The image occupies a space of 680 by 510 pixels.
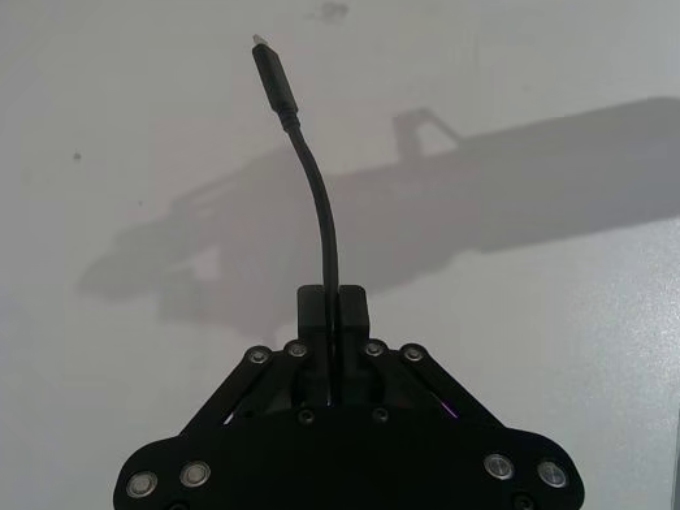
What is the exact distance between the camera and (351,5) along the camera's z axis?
32.2cm

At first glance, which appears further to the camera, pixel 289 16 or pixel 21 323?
pixel 289 16

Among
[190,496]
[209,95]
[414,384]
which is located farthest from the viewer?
[209,95]

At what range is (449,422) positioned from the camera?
0.372 ft

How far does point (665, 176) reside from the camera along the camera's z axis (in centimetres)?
24.2

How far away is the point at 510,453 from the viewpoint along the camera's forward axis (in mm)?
106

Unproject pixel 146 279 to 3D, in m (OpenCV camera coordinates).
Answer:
(-0.103, 0.013, 0.265)

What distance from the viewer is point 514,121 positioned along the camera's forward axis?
26.4 centimetres

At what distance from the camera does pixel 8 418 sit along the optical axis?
0.827 ft

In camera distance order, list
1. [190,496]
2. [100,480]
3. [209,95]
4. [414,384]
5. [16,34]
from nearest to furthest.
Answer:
[190,496] → [414,384] → [100,480] → [209,95] → [16,34]

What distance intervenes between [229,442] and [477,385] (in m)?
0.139

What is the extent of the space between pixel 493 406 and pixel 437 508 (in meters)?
0.129

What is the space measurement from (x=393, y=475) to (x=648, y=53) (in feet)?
0.877

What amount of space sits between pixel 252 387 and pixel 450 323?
0.118 meters

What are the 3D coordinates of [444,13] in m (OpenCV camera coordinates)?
(0.061, -0.142, 0.305)

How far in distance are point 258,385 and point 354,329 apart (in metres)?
0.036

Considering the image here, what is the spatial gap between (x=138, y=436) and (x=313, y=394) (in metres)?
0.135

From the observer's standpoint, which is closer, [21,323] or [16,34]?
[21,323]

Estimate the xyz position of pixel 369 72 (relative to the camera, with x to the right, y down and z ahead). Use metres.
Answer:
(0.017, -0.104, 0.293)

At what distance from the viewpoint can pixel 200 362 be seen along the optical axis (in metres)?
0.244

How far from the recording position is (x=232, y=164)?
0.285 m

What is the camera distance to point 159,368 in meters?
0.247

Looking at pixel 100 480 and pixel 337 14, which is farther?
pixel 337 14
